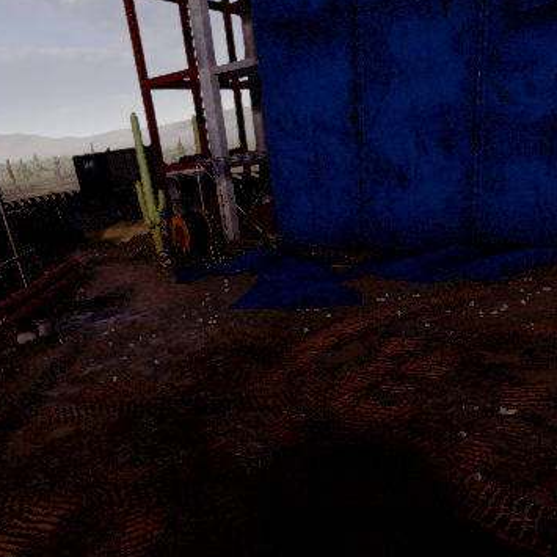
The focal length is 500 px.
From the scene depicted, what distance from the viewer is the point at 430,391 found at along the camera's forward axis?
29.7ft

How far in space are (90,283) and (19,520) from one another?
15191mm

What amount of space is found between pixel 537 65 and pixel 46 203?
3492cm

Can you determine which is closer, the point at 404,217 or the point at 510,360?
the point at 510,360

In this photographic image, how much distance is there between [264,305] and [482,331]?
20.5 ft

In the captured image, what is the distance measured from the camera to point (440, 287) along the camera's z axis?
14.9 meters

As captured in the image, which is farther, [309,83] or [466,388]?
[309,83]

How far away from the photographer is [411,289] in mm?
15033

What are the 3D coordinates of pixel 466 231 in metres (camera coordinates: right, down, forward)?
(6.58, -1.50, 18.45)

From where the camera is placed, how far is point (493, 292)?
45.4ft

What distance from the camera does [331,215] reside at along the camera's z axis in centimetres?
2089

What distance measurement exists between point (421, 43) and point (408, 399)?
1324 centimetres

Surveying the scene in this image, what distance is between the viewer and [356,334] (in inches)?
479

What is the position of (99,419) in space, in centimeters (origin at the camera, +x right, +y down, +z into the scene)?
(-353, 280, 944)

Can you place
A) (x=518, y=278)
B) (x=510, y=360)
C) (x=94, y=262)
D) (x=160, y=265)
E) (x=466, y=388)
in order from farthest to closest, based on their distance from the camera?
(x=94, y=262)
(x=160, y=265)
(x=518, y=278)
(x=510, y=360)
(x=466, y=388)

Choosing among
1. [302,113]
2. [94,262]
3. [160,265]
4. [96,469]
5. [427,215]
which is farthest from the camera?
[94,262]

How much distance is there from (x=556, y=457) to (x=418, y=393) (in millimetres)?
2577

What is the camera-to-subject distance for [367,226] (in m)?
20.3

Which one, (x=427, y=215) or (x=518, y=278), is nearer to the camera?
(x=518, y=278)

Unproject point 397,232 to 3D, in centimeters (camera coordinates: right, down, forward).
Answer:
(446, -156, 1970)

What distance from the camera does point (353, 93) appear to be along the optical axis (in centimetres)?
1925

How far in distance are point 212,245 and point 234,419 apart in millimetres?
13871

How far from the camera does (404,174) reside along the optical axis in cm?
1907
